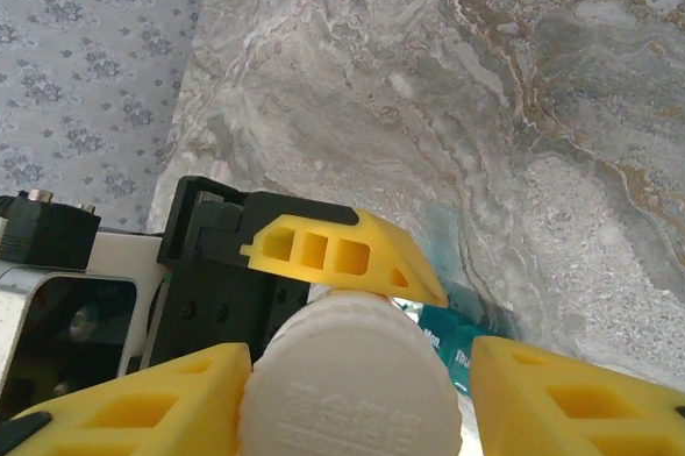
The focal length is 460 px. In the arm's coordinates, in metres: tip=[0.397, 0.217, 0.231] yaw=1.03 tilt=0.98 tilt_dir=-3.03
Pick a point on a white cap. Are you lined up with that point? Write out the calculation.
White cap: pixel (349, 390)
Spot straight below the gripper: (362, 362)
Error right in the image ≈ 0.006 m, ignoring height (the point only appears left of the landing spot because of the viewpoint)
Error up in the image ≈ -0.004 m
Image right, in the arm's axes = (cos(yaw), sin(yaw)) = (cos(1.03), sin(1.03)) = (0.515, 0.857)
Image up, in the arm's axes = (-sin(yaw), cos(yaw)) = (-0.857, 0.515)
Move = error right × image right + error up × image up = 0.006 × (0.515, 0.857) + (-0.004) × (-0.857, 0.515) = (0.007, 0.003) m
New position = tip + move = (0.397, 0.217) + (0.007, 0.003) = (0.404, 0.220) m
Distance to move = √(0.007² + 0.003²) = 0.008 m
Lined up (within 0.02 m)? 0.008 < 0.02, so yes
